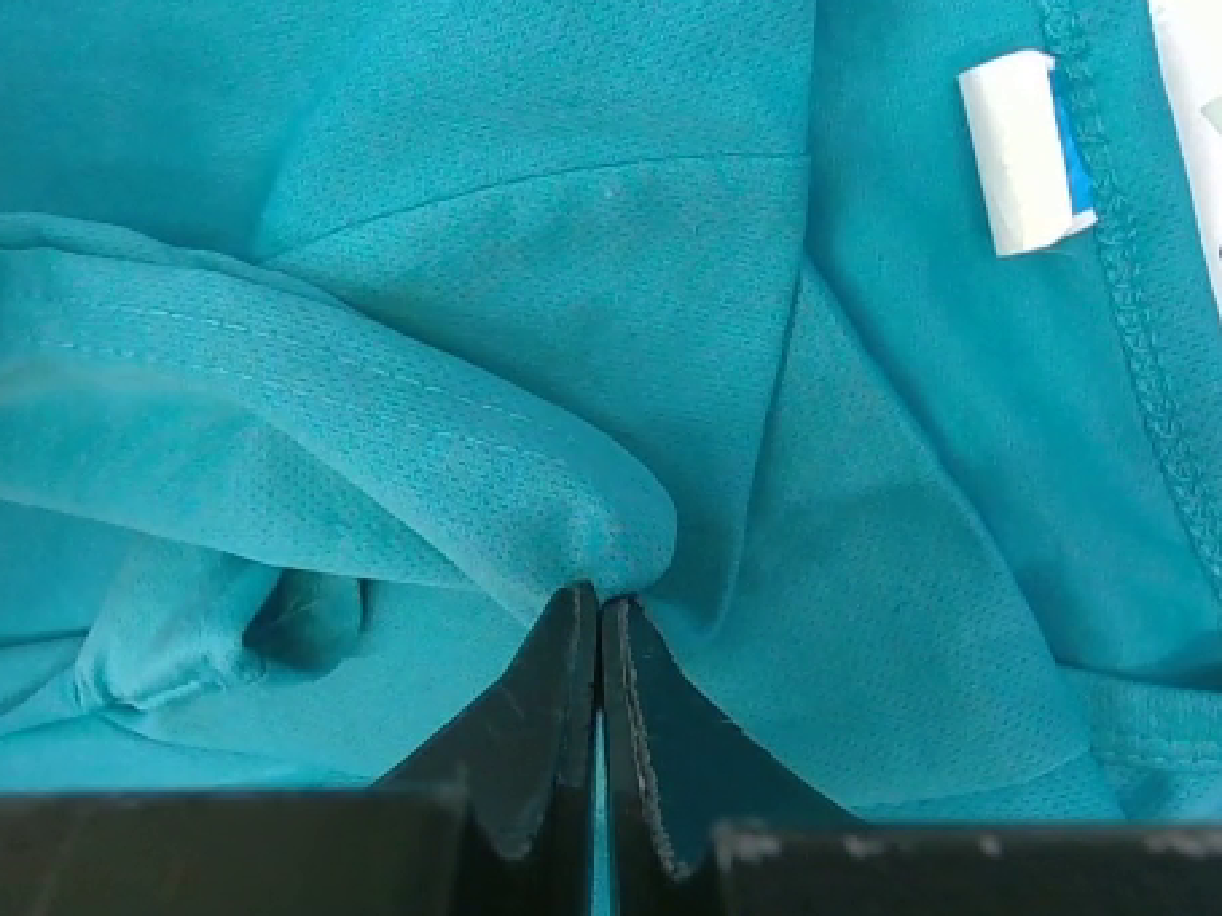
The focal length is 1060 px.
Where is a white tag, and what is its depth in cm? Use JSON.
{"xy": [1027, 154], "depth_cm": 14.1}
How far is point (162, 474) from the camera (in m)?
0.169
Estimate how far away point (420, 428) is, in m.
0.146
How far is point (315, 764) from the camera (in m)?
0.193
